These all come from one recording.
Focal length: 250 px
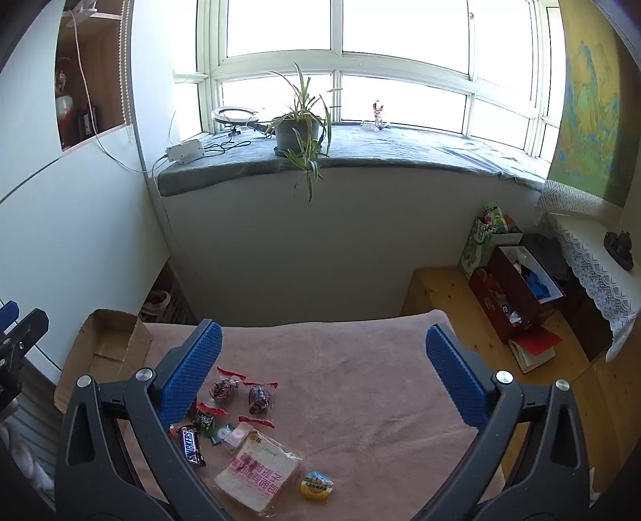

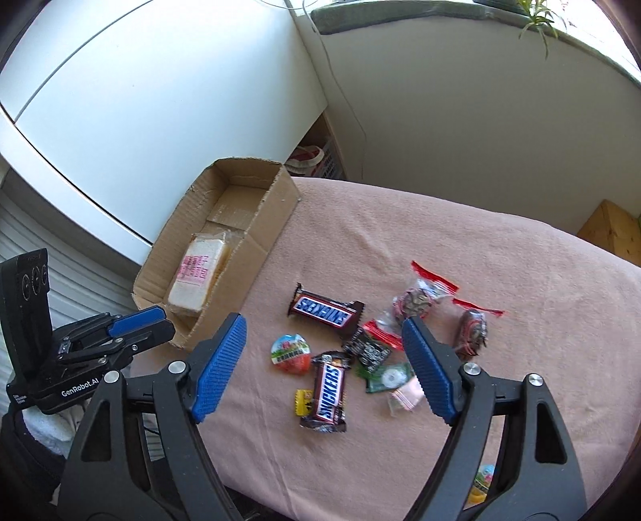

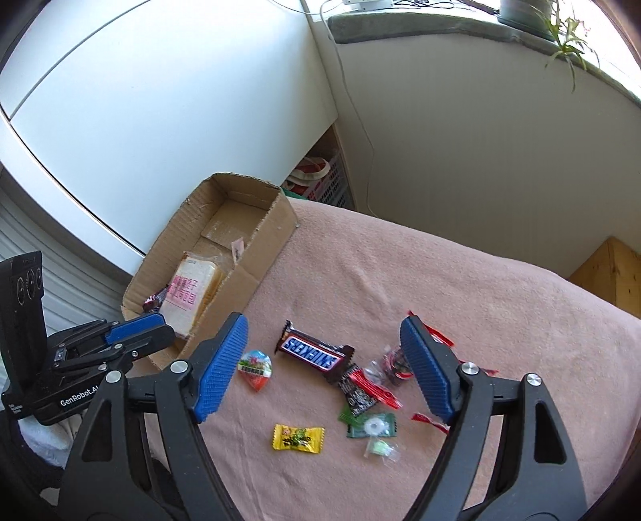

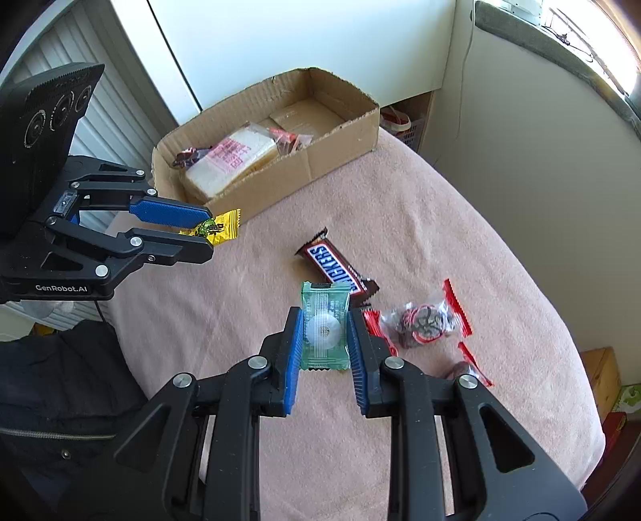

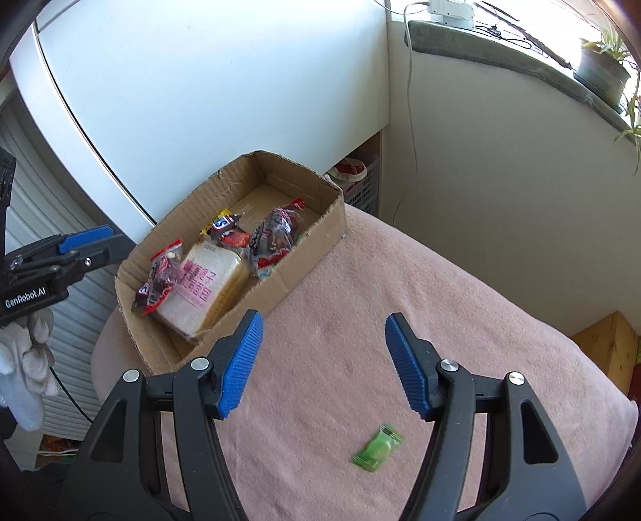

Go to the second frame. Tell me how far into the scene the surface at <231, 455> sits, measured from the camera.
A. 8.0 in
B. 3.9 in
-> A.
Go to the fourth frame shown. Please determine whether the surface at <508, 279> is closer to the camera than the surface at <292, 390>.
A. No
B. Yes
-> A.
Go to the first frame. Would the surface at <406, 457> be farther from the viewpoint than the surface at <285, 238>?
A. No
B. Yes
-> A.
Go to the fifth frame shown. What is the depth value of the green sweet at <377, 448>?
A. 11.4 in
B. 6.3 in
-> B.
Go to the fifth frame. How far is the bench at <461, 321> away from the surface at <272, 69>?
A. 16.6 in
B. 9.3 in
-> A.
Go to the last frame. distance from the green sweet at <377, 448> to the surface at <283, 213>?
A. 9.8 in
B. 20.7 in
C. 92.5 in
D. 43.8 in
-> A.
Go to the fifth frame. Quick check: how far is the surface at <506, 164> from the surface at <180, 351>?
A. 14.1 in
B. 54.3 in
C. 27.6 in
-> C.
